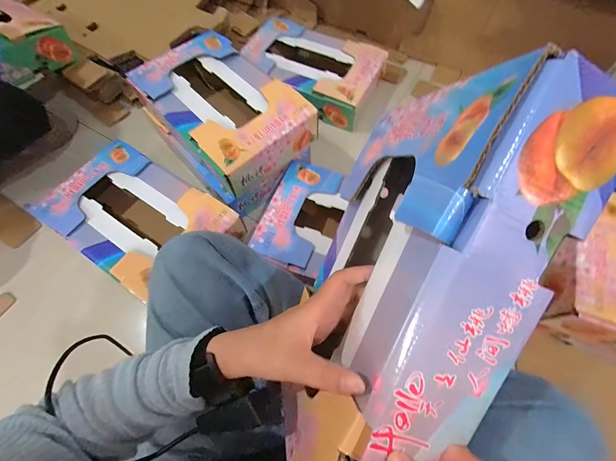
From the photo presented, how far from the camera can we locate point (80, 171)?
2.272 ft

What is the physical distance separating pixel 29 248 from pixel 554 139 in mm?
953

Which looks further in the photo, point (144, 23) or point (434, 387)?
point (144, 23)

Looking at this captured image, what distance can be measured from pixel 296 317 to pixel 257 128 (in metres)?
0.472

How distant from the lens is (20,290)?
670 mm

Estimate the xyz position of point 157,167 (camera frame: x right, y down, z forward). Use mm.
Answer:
(-358, -149, 705)

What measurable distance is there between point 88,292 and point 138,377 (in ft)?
1.890

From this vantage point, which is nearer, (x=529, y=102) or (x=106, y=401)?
(x=529, y=102)

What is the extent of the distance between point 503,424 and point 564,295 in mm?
271

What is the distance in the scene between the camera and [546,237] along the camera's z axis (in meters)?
0.198

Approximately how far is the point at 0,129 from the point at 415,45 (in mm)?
1177

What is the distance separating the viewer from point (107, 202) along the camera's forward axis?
715 millimetres

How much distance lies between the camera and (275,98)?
64.9 cm

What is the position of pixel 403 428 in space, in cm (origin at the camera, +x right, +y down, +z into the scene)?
(6.8, 14.1, 21.2)

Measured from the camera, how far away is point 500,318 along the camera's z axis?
20.7cm

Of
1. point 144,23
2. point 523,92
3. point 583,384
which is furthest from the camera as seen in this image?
point 144,23

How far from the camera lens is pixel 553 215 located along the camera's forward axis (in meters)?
0.195

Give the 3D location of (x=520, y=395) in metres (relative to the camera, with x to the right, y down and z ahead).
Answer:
(0.237, 0.184, 0.331)

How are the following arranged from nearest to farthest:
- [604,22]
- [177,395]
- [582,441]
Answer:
[177,395]
[582,441]
[604,22]

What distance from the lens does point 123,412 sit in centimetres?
26.5

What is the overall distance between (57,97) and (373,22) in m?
1.096

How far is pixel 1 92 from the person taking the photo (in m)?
0.708

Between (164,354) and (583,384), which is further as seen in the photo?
(583,384)
